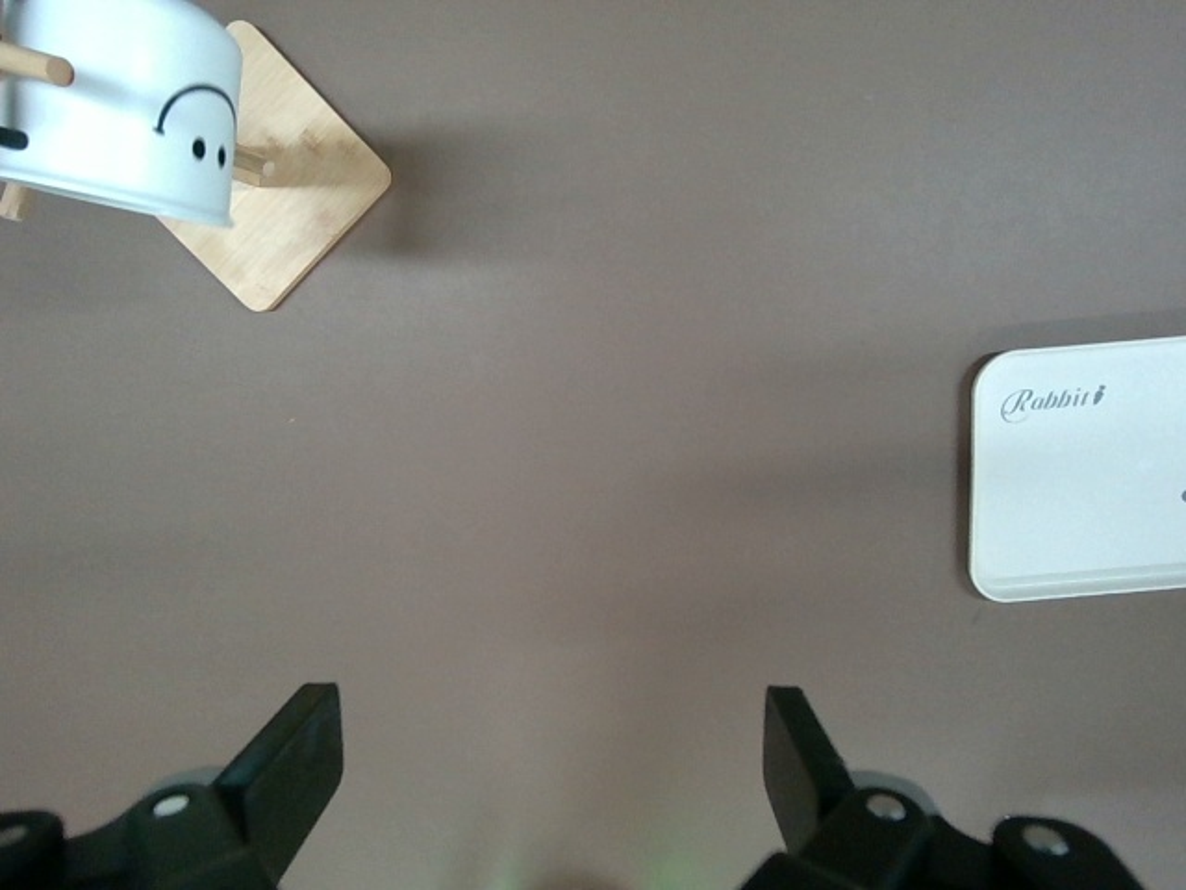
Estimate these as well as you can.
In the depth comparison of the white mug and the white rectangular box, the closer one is the white mug.
